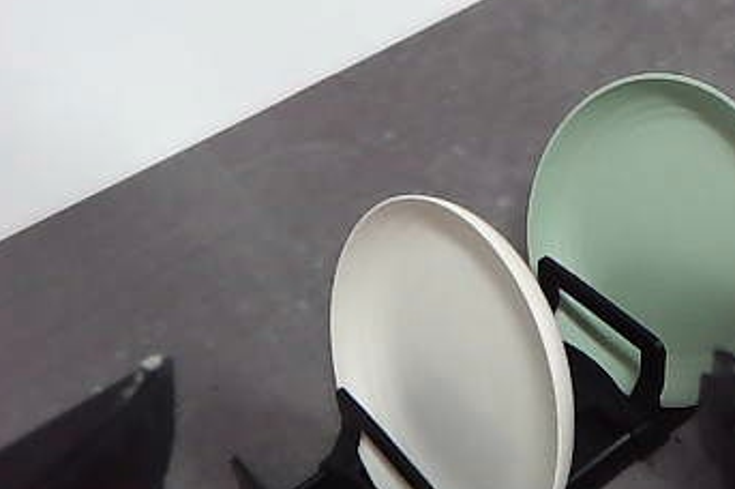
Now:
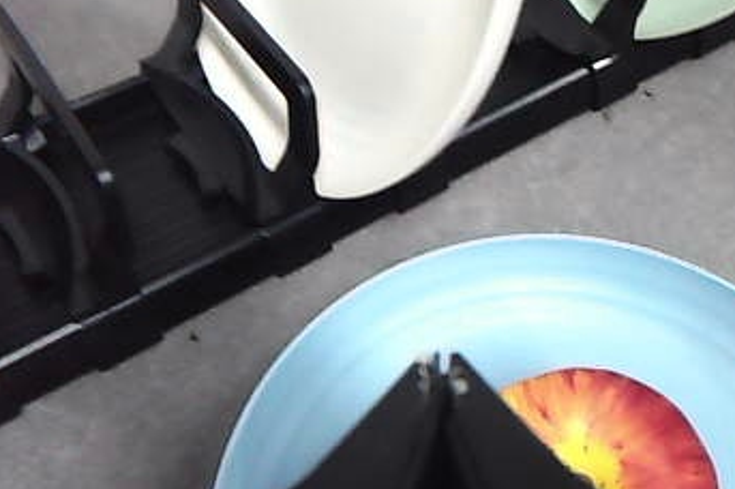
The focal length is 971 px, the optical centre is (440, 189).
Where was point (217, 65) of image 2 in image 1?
[374, 466]
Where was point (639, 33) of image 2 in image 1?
[663, 403]
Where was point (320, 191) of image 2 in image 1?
out of view
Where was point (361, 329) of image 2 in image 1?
out of view
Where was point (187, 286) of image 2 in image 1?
out of view
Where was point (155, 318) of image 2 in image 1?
out of view
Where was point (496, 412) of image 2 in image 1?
on the gripper
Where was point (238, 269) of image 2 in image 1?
out of view
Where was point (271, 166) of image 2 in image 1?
out of view
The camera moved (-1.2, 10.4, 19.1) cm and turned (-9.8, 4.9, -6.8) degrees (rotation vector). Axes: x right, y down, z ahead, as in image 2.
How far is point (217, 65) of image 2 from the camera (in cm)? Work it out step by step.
In image 1: (374, 466)
Lens distortion: small
With the camera's turn undone = (374, 466) rotated by (9.8, -4.9, 6.8) degrees = (271, 281)
Disparity in y = 281 − 65 = 216 px
Pixels from centre = 281 − 189 = 92 px
Depth = (focal length × move down − pixels from centre × move ahead) / disparity = (971 × 10.4 − 92 × 19.1) / 216 = (10098.4 − 1757.2) / 216 = 8341.2 / 216 = 38.6 cm
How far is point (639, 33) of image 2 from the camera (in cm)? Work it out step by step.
In image 1: (663, 403)
Lens distortion: small
With the camera's turn undone = (663, 403) rotated by (9.8, -4.9, 6.8) degrees = (557, 251)
Disparity in y = 251 − 33 = 218 px
Pixels from centre = 251 − 189 = 62 px
Depth = (focal length × move down − pixels from centre × move ahead) / disparity = (971 × 10.4 − 62 × 19.1) / 218 = (10098.4 − 1184.2) / 218 = 8914.2 / 218 = 40.9 cm
